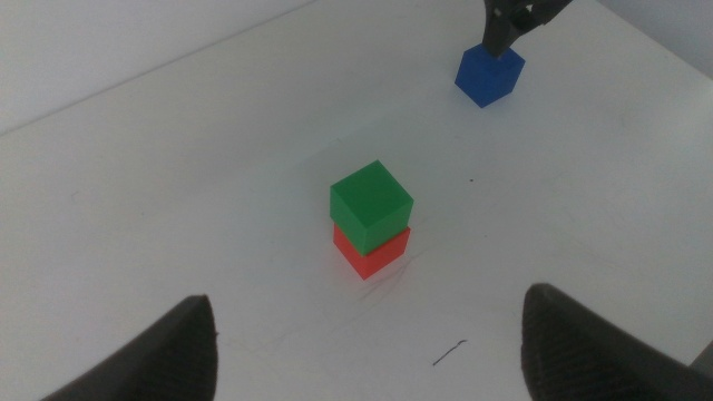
Sideways adjustment for the small dark scratch at <441, 358>?
A) right 7 centimetres
B) left 7 centimetres
Answer:
A
Camera frame question: should the TCP go up or down to point at the small dark scratch at <441, 358>?
A) up
B) down
Answer:
B
You're trying to reach the red cube at <375, 254>. Move left or right?
A) left
B) right
Answer:
B
how much further forward from fingertips to the red cube at <375, 254>
A) 30 centimetres
B) 9 centimetres
C) 17 centimetres
D) 5 centimetres
Answer:
A
How much more forward travel do the fingers need to be level with the green cube at <371, 197>?
A) 14 centimetres
B) 58 centimetres
C) 28 centimetres
Answer:
C
